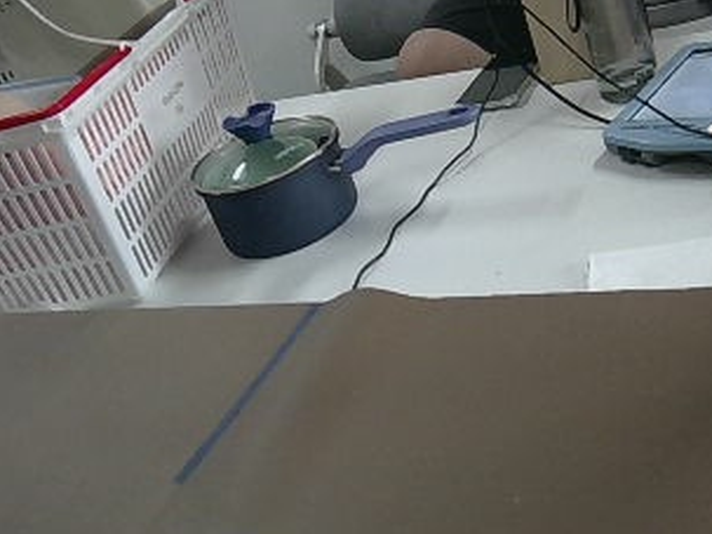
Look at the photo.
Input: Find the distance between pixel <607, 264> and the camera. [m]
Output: 0.921 metres
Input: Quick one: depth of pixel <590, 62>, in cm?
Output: 124.2 centimetres
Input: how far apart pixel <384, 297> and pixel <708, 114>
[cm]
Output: 42.8 centimetres
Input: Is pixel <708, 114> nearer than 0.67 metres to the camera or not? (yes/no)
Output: No
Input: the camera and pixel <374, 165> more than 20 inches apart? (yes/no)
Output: Yes
